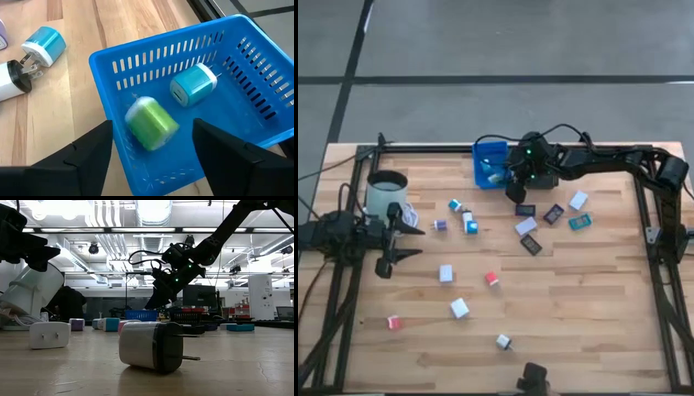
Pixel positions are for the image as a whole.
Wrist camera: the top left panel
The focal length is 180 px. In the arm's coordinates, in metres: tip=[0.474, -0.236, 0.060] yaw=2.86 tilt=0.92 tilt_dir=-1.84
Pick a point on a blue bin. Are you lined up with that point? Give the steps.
Blue bin: pixel (274, 105)
Spot straight below the gripper: (153, 151)
Error right in the image: about 0.108 m
Error up in the image: about 0.037 m
Image right, in the arm's axes = (cos(yaw), sin(yaw)) = (cos(2.86), sin(2.86)) = (-0.961, 0.278)
Image up, in the arm's axes = (-sin(yaw), cos(yaw)) = (-0.278, -0.961)
Move = error right * image right + error up * image up = 0.108 * (-0.961, 0.278) + 0.037 * (-0.278, -0.961) = (-0.114, -0.006) m
Target = tip + move = (0.474, -0.236) + (-0.114, -0.006) = (0.360, -0.242) m
Length of the move = sqrt((-0.114)^2 + (-0.006)^2) = 0.114 m
Lined up (within 0.02 m)? 0.114 >= 0.02, so no
